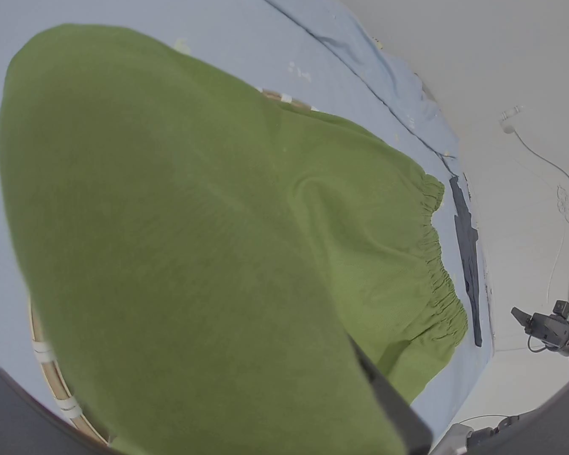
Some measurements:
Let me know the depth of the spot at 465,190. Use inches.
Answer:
It's 40.9 inches away.
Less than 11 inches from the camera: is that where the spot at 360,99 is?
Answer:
No
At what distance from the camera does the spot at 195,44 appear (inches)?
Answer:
Maybe 8.0 inches.
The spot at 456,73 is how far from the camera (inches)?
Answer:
The depth is 46.7 inches.
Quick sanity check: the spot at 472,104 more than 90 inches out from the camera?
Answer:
No
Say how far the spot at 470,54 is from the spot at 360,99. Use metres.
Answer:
Close to 1.687 metres.
